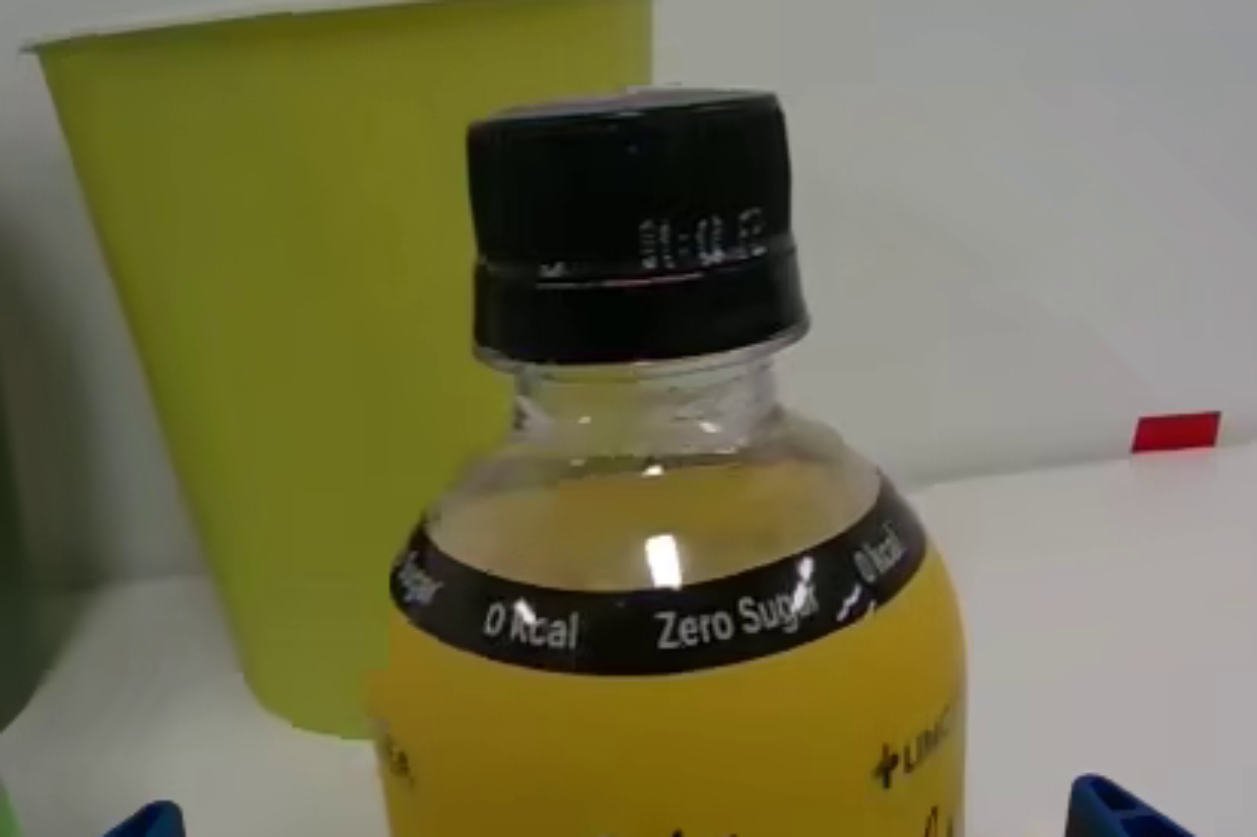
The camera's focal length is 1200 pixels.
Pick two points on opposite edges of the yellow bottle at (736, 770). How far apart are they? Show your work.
Physical size ≈ 5.5 cm
Endpoints: (385, 770), (960, 770)
Apparent size = 960 − 385 = 575 px
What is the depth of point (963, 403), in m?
0.57
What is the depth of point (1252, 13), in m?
0.51
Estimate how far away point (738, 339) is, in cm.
10.4
